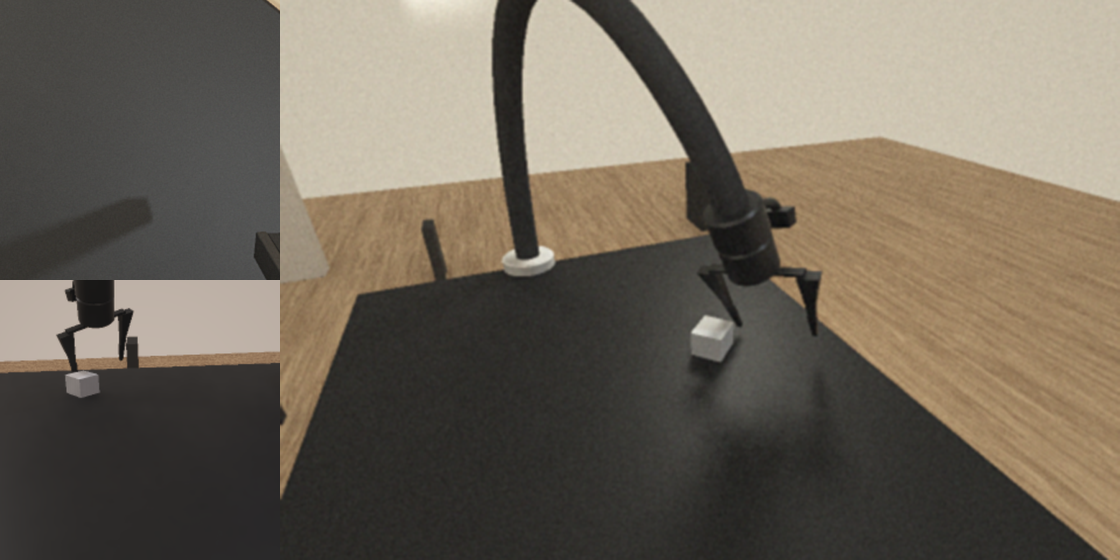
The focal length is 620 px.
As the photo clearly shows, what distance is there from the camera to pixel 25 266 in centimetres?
15.9

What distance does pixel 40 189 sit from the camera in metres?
0.160

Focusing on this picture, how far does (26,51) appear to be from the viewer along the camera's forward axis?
159 millimetres

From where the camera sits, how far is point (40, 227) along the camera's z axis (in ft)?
0.526

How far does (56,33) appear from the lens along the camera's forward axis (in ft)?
0.528

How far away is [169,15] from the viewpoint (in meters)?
0.171

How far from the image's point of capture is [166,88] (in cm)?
17.1
